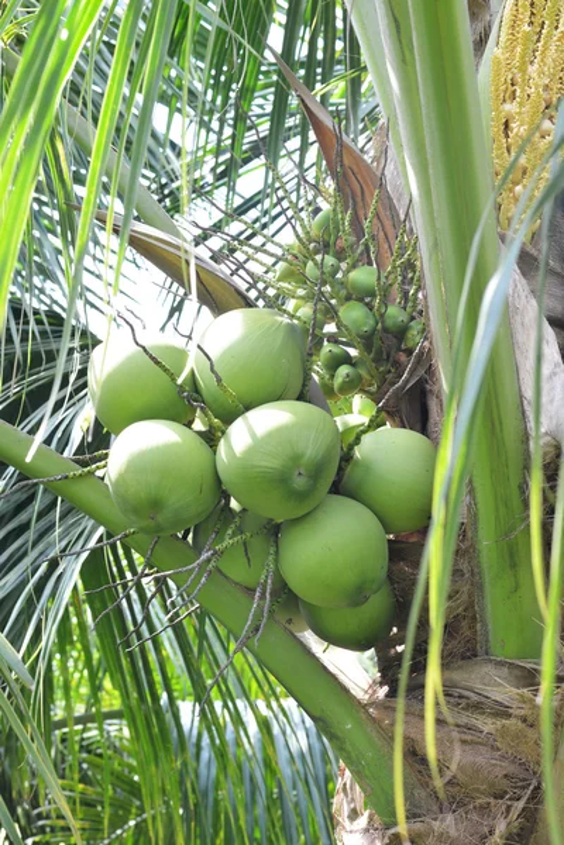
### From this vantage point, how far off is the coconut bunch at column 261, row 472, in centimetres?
About 233.0 cm.

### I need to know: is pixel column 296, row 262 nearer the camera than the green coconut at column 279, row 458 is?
no

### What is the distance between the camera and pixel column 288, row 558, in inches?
Depth: 95.1 in.

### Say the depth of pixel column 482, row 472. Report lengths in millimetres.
Somewhere near 2447 mm.

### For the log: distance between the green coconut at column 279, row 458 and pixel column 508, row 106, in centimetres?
~84.6 cm

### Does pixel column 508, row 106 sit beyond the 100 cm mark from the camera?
yes

